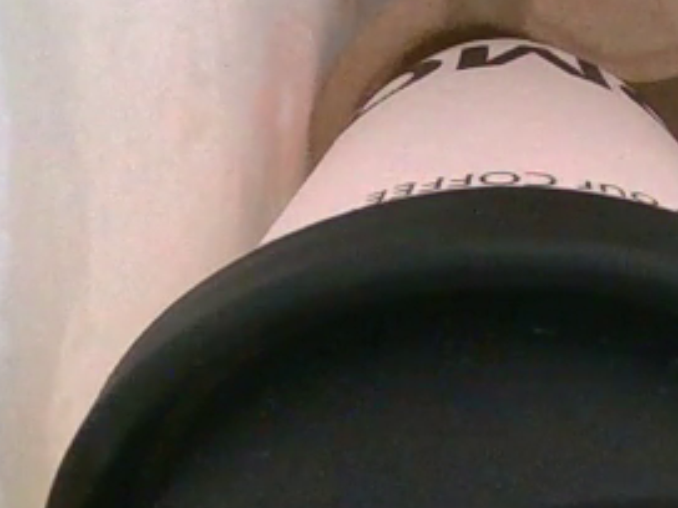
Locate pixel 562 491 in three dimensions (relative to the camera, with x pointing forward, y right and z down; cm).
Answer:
(6.1, 1.4, 1.5)

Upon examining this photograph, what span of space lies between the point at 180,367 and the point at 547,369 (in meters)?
0.03

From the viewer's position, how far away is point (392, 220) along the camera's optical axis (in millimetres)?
80

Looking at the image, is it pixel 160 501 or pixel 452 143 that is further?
pixel 452 143

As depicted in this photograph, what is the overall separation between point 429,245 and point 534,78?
6.6 centimetres

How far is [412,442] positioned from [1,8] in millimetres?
168

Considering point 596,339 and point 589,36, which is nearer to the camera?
point 596,339

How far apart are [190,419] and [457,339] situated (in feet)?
0.08

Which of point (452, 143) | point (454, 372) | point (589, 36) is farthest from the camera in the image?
point (589, 36)

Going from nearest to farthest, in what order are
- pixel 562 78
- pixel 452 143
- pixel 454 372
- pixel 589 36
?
pixel 454 372
pixel 452 143
pixel 562 78
pixel 589 36

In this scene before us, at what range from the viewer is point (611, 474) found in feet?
0.20

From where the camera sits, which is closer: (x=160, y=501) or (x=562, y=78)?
(x=160, y=501)

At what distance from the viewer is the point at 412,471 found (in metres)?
0.07

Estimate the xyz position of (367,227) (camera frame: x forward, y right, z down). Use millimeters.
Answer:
(79, 2, -2)

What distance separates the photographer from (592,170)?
97mm

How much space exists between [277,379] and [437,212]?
1.9cm

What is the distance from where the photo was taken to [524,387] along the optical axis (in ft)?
0.23

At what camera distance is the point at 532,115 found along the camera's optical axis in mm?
115

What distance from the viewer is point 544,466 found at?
2.49 inches

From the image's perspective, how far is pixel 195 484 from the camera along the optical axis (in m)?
0.08

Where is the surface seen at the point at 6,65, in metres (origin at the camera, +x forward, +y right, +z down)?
(0.214, -0.066, -0.038)

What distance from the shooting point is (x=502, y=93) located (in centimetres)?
12.6
